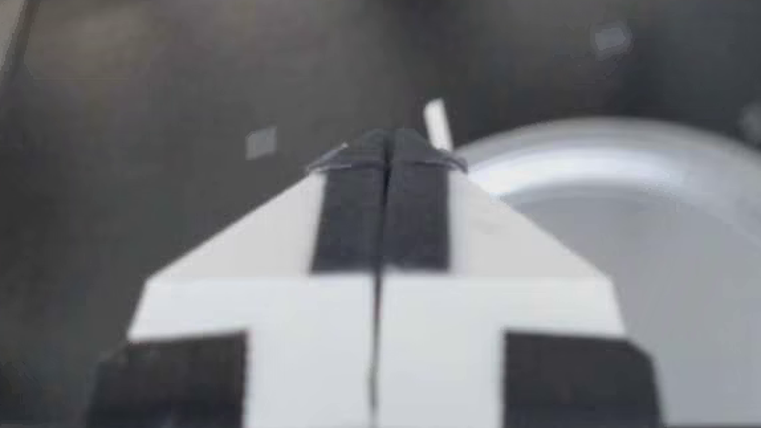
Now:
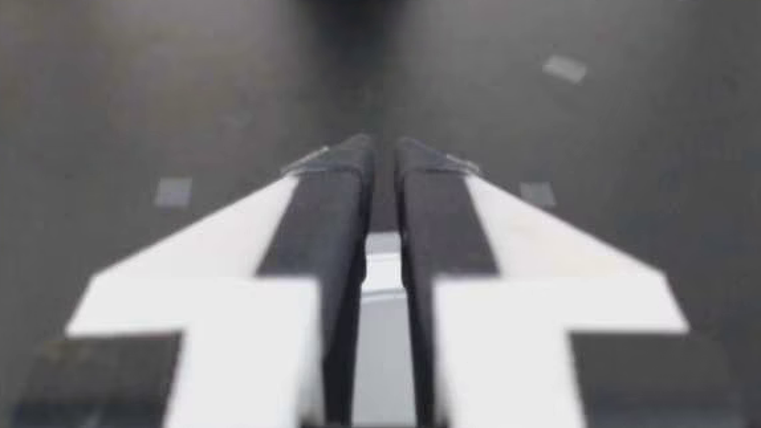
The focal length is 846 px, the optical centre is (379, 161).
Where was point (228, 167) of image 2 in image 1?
[306, 105]
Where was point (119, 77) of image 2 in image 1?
[191, 54]
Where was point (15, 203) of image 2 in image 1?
[126, 193]
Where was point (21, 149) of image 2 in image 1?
[121, 144]
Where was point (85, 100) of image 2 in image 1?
[165, 84]
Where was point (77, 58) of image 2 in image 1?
[150, 49]
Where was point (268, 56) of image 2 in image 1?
out of view
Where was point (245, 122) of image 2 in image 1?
[313, 59]
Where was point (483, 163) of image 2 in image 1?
[552, 26]
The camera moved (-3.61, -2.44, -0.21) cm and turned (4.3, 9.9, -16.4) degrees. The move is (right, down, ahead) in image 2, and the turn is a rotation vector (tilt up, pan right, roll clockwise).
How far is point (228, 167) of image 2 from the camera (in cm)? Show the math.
Match in image 1: (306, 105)
Lens distortion: small
Corrected for the turn = (306, 105) rotated by (-4.3, -9.9, 16.4) degrees = (168, 127)
Disparity in x = 168 − 228 = -60 px
Pixels from centre = 168 − 379 = -211 px
Depth = (focal length × move right − pixels from centre × move ahead) ÷ disparity = (846 × (-3.61) − (-211) × (-0.21)) ÷ (-60) = (-3054.06 − 44.31) ÷ (-60) = -3098.37 ÷ (-60) = 51.6 cm
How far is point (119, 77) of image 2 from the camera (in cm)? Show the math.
Match in image 1: (191, 54)
Lens distortion: small
Corrected for the turn = (191, 54) rotated by (-4.3, -9.9, 16.4) degrees = (66, 41)
Disparity in x = 66 − 119 = -53 px
Pixels from centre = 66 − 379 = -313 px
Depth = (focal length × move right − pixels from centre × move ahead) ÷ disparity = (846 × (-3.61) − (-313) × (-0.21)) ÷ (-53) = (-3054.06 − 65.73) ÷ (-53) = -3119.79 ÷ (-53) = 58.9 cm
